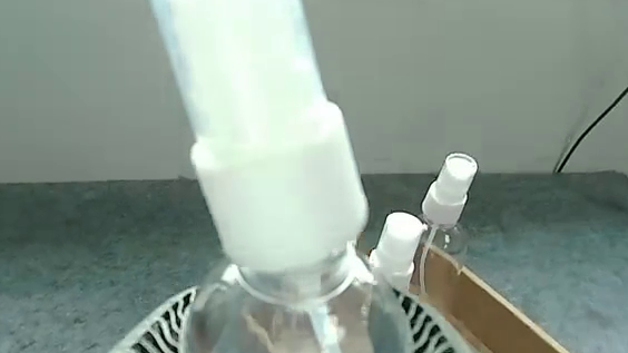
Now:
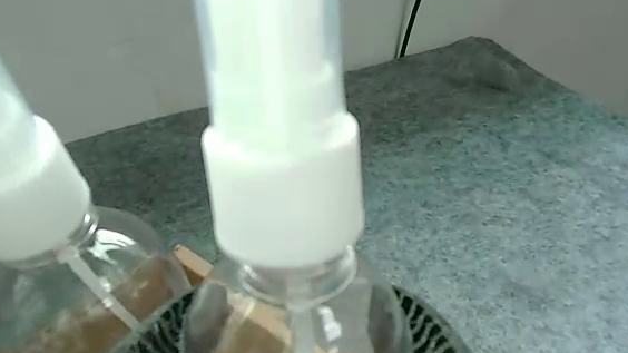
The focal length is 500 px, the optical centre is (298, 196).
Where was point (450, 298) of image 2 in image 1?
[553, 309]
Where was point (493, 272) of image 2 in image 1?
[582, 305]
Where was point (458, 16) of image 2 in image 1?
[604, 154]
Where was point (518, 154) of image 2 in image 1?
[620, 252]
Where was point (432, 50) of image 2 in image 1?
[581, 173]
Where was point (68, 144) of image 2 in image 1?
hidden
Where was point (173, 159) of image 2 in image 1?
[400, 198]
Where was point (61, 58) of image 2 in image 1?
[358, 131]
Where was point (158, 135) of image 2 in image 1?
[392, 183]
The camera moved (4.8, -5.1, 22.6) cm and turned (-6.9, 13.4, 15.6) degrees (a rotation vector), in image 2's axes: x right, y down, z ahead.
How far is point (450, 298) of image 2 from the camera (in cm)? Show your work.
Same point in image 1: (553, 309)
Lens distortion: small
With the camera's turn undone = (553, 309) rotated by (6.9, -13.4, -15.6) degrees = (429, 190)
Disparity in y = 190 - 298 = -108 px
Pixels from centre = 190 - 196 = -6 px
Depth = (focal length * move down - pixels from centre * move ahead) / disparity = (500 * (-5.1) - (-6) * 22.6) / (-108) = (-2550 - (-135.6)) / (-108) = -2414.4 / (-108) = 22.4 cm
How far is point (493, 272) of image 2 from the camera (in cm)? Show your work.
Same point in image 1: (582, 305)
Lens distortion: small
With the camera's turn undone = (582, 305) rotated by (6.9, -13.4, -15.6) degrees = (451, 180)
Disparity in y = 180 - 272 = -92 px
Pixels from centre = 180 - 196 = -16 px
Depth = (focal length * move down - pixels from centre * move ahead) / disparity = (500 * (-5.1) - (-16) * 22.6) / (-92) = (-2550 - (-361.6)) / (-92) = -2188.4 / (-92) = 23.8 cm
